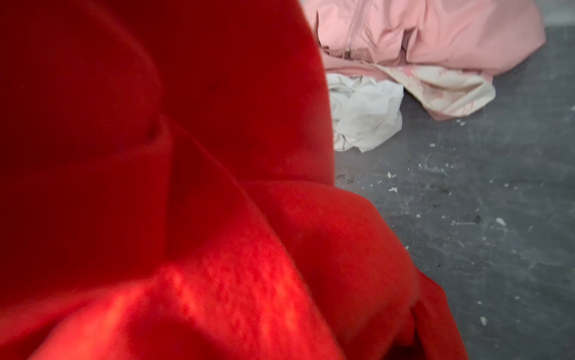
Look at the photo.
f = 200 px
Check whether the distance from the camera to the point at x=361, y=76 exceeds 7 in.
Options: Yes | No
Yes
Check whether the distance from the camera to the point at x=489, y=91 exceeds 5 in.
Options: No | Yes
Yes
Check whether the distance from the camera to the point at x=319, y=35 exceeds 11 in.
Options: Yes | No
Yes
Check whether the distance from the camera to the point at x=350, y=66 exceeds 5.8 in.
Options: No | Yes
Yes
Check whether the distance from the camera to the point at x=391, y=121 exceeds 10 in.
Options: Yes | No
Yes
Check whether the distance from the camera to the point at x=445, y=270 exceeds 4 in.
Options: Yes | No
Yes
